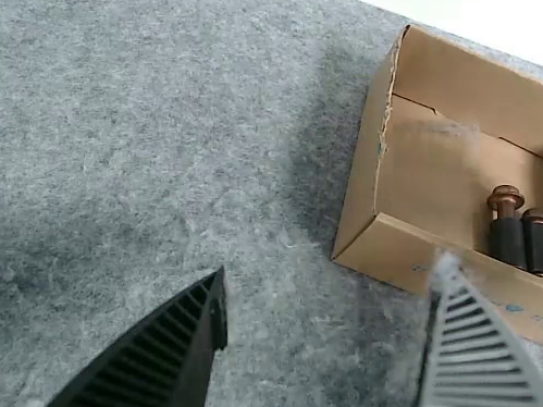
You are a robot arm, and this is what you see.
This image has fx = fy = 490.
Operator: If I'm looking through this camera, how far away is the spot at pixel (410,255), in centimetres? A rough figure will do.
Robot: approx. 24 centimetres
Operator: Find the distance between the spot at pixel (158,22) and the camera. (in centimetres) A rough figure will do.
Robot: approx. 31 centimetres
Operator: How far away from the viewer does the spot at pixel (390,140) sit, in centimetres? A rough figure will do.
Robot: approx. 32 centimetres
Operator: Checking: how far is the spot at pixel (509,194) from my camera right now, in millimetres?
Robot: approx. 303 millimetres
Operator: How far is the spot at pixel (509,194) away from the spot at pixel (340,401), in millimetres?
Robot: approx. 169 millimetres
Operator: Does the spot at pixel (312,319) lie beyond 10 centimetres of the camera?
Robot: yes
